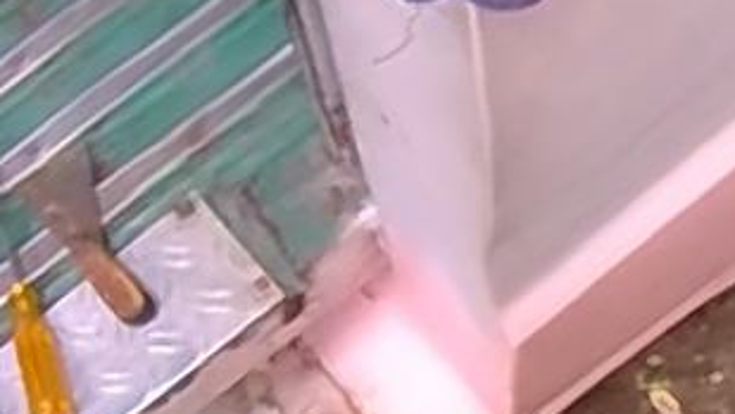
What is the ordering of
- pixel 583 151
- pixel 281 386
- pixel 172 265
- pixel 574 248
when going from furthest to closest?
pixel 281 386
pixel 172 265
pixel 574 248
pixel 583 151

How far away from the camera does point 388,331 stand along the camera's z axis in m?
1.167

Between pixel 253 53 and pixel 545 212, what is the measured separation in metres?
0.325

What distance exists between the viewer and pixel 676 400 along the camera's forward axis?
4.900 ft

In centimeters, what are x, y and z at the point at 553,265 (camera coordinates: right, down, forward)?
(11.0, 3.5, 90.8)

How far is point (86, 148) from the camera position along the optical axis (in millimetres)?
1059

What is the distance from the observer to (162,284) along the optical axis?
3.320 ft

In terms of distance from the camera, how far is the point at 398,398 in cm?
115.8

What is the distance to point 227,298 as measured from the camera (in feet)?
3.282

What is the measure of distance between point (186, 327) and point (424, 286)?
23.2 cm

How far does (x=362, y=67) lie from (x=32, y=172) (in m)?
0.370

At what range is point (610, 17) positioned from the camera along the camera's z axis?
2.296ft

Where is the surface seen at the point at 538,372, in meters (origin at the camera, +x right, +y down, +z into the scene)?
(0.114, 0.111, 1.017)

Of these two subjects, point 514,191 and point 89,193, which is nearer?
point 514,191

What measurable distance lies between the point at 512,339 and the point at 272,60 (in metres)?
0.279

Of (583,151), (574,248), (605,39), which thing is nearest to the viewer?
(605,39)

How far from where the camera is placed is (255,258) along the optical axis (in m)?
1.017

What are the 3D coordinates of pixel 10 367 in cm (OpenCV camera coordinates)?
(-24.2, 10.9, 99.8)

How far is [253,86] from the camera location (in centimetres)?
106.7

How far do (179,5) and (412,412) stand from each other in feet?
1.160

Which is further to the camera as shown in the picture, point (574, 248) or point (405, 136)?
point (574, 248)

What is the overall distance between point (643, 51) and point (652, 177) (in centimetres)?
18.3

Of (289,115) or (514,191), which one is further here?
(289,115)
